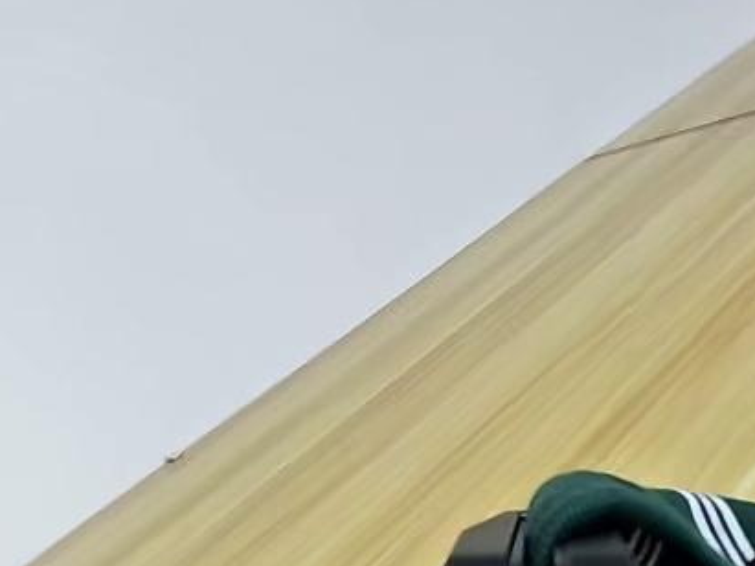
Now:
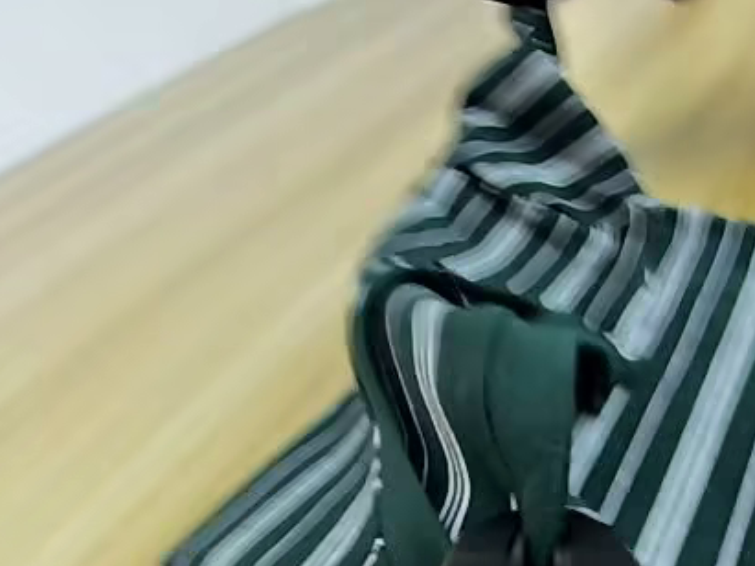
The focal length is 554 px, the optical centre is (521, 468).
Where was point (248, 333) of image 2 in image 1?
hidden
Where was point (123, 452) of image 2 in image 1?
out of view
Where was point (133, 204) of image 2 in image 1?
[503, 362]
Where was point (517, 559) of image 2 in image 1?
on the gripper
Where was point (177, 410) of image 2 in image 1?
out of view
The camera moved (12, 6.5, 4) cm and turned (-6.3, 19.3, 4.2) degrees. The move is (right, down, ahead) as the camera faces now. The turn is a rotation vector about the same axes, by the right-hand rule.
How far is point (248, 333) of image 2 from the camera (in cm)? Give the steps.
In image 1: hidden, so can't triangulate
Depth ≈ 29.3 cm
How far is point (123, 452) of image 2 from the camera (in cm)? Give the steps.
In image 1: out of view, so can't triangulate
Depth ≈ 25.0 cm
